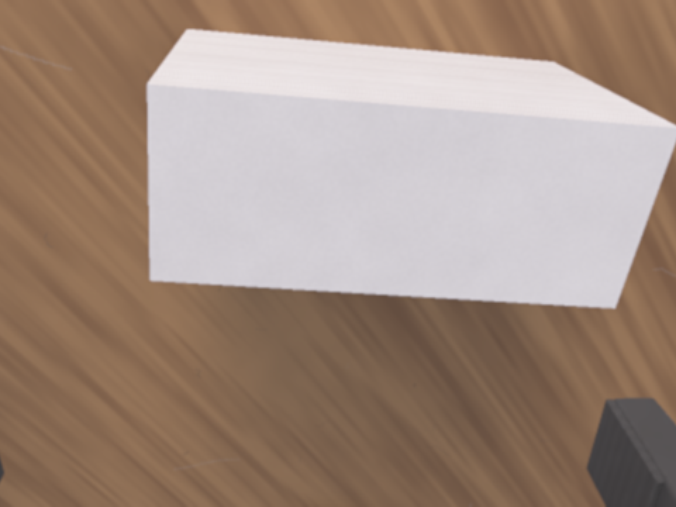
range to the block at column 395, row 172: 13.0 centimeters.
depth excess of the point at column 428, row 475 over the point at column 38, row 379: 3.7 centimeters.
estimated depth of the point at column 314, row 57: 15.8 centimeters.
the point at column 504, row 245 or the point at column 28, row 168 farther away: The point at column 28, row 168.
